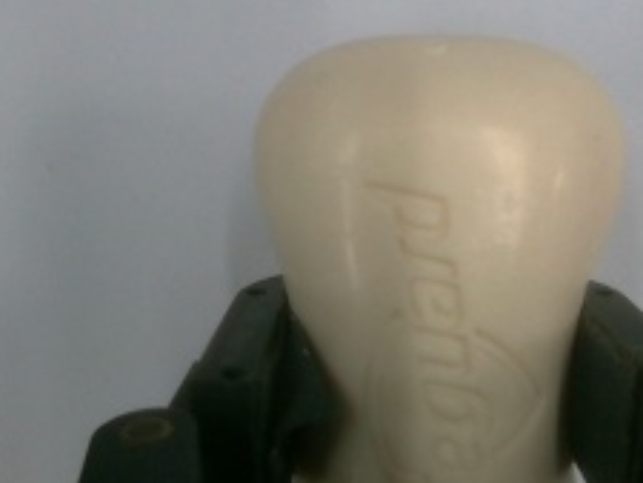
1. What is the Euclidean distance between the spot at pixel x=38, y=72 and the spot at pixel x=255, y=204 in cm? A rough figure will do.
5 cm
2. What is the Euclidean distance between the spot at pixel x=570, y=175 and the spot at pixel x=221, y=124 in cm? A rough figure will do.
7 cm
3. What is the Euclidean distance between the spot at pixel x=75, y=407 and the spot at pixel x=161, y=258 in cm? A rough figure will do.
4 cm
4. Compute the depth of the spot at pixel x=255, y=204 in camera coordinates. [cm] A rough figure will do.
13 cm
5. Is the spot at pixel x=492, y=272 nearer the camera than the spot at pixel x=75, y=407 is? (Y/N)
Y
